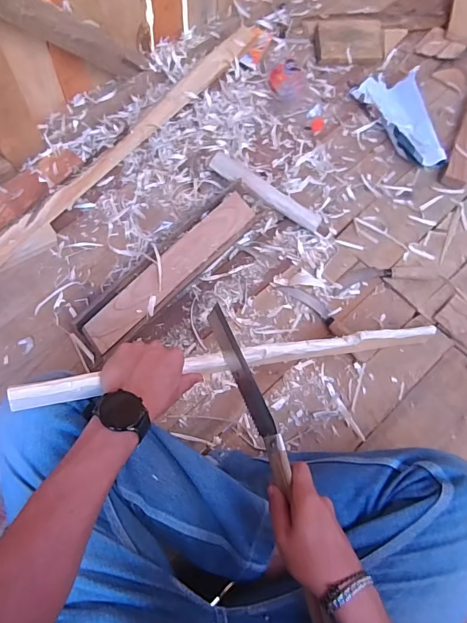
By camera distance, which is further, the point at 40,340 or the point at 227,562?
the point at 40,340

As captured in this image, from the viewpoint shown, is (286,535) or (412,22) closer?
(286,535)

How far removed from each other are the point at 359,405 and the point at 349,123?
0.632 m

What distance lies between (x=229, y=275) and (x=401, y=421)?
40.2 cm

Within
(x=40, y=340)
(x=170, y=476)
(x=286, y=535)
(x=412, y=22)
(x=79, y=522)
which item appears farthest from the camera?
(x=412, y=22)

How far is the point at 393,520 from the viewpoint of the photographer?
483 mm

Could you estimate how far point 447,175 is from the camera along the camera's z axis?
941 millimetres

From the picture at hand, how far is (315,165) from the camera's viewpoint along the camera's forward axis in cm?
93.8

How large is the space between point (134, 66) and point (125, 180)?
263mm

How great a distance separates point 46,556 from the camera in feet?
1.012

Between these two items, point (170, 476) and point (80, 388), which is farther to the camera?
point (170, 476)

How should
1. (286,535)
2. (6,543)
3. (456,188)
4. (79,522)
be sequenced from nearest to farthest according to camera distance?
(6,543) → (79,522) → (286,535) → (456,188)

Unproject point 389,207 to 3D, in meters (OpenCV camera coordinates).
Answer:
(0.314, -0.209, 0.922)

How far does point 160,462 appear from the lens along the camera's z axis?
0.486 metres

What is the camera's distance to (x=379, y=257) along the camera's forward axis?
868 mm

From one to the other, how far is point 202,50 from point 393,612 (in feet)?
3.591

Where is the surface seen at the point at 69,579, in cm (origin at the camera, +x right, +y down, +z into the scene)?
(-14.3, 23.3, 32.8)

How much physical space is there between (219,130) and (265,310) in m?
0.431

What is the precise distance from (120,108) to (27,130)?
210 mm

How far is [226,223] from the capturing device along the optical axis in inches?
31.10

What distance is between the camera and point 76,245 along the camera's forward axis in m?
0.787

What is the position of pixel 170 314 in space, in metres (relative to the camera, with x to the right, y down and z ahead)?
(-0.120, 0.009, 0.763)

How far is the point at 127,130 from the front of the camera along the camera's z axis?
0.865m
